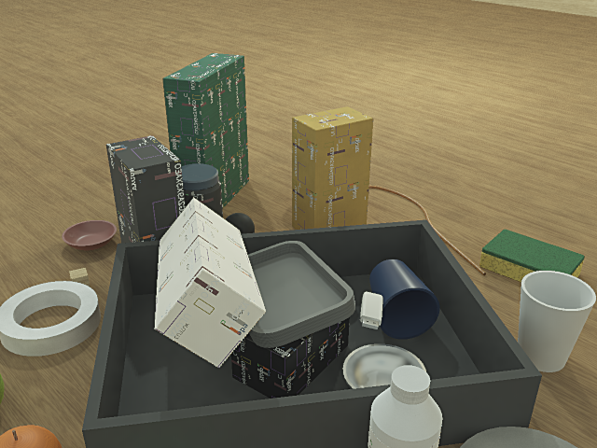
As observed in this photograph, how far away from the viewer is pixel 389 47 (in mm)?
2044

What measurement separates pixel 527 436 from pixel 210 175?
1.679 ft

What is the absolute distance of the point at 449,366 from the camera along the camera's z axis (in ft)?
2.17

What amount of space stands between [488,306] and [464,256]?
9.03 inches

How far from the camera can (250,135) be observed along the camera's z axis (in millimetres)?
1293

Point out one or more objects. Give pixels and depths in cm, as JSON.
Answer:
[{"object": "tray", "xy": [297, 294], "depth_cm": 65.4}]

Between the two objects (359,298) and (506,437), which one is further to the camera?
(359,298)

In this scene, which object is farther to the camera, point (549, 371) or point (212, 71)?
point (212, 71)

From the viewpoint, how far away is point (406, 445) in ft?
1.54

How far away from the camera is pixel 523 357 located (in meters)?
0.57

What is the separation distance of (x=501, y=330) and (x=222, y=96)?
54.4 cm

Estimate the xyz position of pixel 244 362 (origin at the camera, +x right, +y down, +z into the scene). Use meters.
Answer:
(-0.055, 0.142, 0.618)

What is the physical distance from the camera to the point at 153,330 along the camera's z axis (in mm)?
712

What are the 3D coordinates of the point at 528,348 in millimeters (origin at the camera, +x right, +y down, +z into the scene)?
(249, 135, 654)

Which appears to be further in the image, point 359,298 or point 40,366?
point 359,298

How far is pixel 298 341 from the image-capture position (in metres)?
0.60

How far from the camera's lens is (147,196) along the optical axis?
28.83 inches

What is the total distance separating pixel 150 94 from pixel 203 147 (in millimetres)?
737
